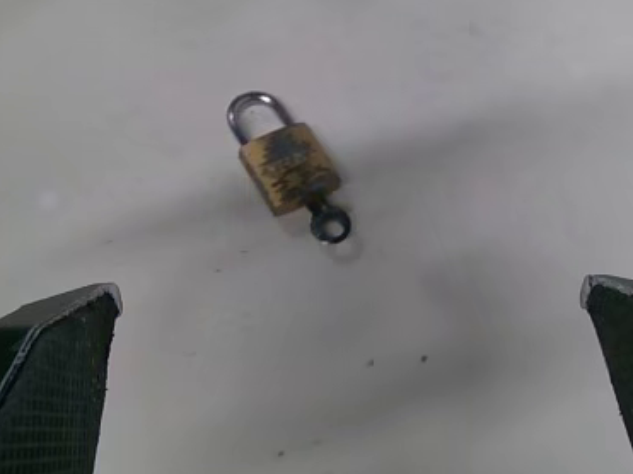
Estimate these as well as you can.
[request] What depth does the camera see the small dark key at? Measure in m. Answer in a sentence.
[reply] Along the camera's viewing axis, the small dark key is 0.201 metres out.
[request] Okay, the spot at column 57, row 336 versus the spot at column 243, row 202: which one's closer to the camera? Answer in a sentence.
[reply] Between the spot at column 57, row 336 and the spot at column 243, row 202, the one that comes first in depth is the spot at column 57, row 336.
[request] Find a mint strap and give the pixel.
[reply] I can't answer that: there isn't a mint strap in the photo.
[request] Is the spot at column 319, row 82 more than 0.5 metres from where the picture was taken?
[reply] No
